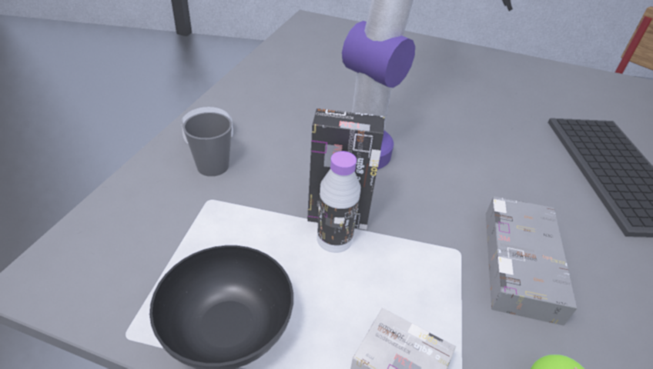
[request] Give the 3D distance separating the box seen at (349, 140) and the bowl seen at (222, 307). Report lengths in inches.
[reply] 9.9
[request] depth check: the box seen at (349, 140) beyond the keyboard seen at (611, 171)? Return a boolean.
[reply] False
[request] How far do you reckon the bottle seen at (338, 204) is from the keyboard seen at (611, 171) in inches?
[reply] 20.3
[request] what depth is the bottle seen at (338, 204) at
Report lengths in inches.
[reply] 21.7
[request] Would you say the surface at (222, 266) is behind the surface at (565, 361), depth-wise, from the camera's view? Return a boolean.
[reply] True
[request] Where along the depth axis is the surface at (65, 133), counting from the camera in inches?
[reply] 87.0
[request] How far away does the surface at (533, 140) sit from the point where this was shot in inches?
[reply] 33.4
